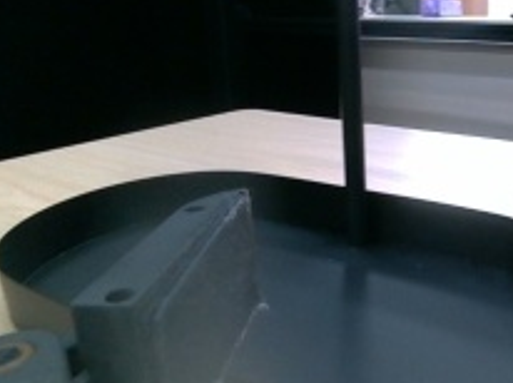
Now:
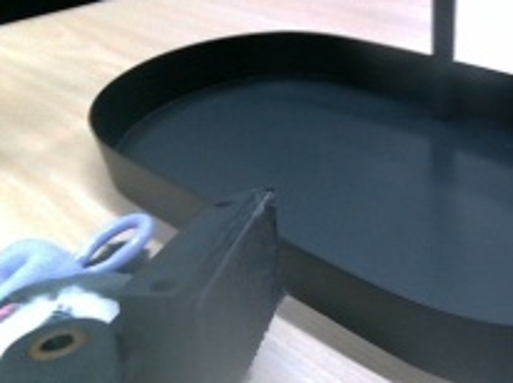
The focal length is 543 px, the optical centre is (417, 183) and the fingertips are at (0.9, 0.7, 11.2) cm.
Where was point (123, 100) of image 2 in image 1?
[35, 239]
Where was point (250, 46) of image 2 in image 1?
[171, 185]
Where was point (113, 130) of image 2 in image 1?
[21, 267]
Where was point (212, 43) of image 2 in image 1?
[134, 183]
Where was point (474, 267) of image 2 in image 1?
[382, 380]
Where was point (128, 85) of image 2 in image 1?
[40, 225]
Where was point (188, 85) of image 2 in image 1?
[106, 225]
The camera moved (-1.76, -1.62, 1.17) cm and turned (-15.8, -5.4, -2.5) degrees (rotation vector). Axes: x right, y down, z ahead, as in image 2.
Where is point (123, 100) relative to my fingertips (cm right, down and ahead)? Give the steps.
Match in image 1: (35, 239)
Lens distortion: small
With the camera's turn undone = (35, 239) rotated by (15.8, 5.4, 2.5) degrees = (104, 74)
Disparity in y = 74 - 100 = -26 px
Pixels from centre = 74 - 183 = -109 px
Depth = (focal length * move down - pixels from centre * move ahead) / disparity = (543 * (-1.62) - (-109) * 1.17) / (-26) = (-879.66 - (-127.53)) / (-26) = -752.13 / (-26) = 28.9 cm
Right of the camera ≈ -15.8 cm
Down from the camera ≈ -4.4 cm
Offset = (right, down, depth) - fingertips = (-15.8, -4.4, 28.9) - (0.9, 0.7, 11.2) = (-16.7, -5.1, 17.7) cm
Between the fingers? no
